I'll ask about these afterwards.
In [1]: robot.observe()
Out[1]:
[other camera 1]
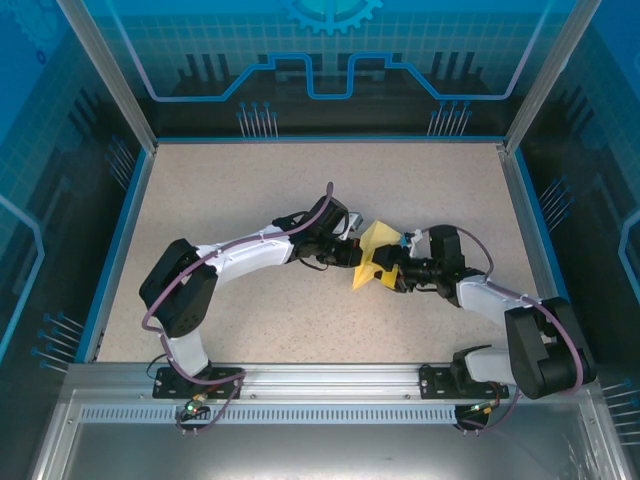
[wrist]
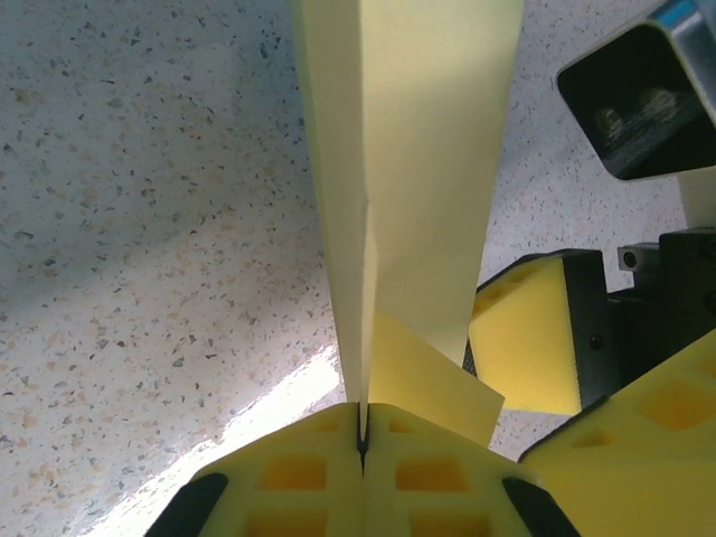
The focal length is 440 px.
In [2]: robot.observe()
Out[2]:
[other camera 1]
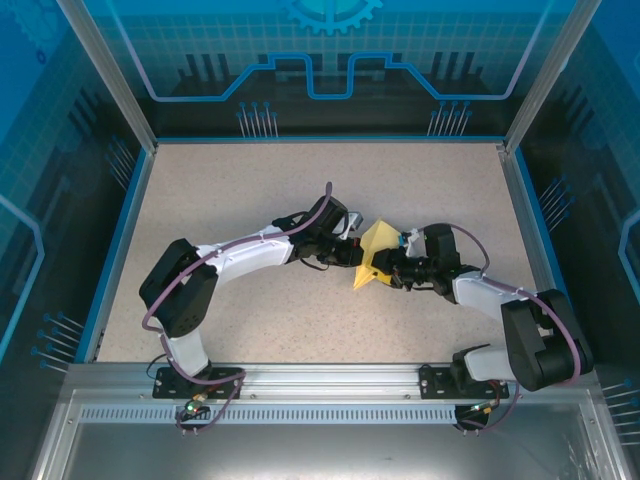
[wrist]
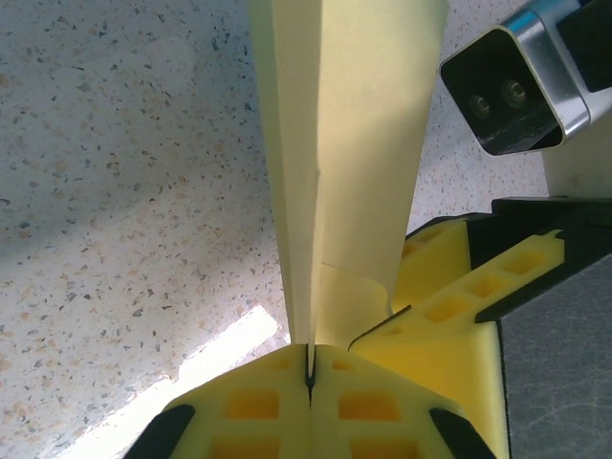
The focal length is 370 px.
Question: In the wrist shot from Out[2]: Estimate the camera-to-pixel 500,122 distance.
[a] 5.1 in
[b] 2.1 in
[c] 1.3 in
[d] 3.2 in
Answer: [a]

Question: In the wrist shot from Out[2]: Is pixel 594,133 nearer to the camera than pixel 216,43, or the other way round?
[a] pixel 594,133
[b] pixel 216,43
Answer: [a]

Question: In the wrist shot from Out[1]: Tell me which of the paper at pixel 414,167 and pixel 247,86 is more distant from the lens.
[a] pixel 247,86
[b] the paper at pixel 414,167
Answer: [a]

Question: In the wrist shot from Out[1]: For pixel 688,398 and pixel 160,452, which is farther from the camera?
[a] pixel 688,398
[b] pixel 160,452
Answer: [b]

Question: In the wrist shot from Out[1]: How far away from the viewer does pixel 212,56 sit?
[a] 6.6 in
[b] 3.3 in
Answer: [a]

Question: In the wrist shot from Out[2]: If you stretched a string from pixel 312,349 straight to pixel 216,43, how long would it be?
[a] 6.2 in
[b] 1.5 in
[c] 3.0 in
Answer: [a]

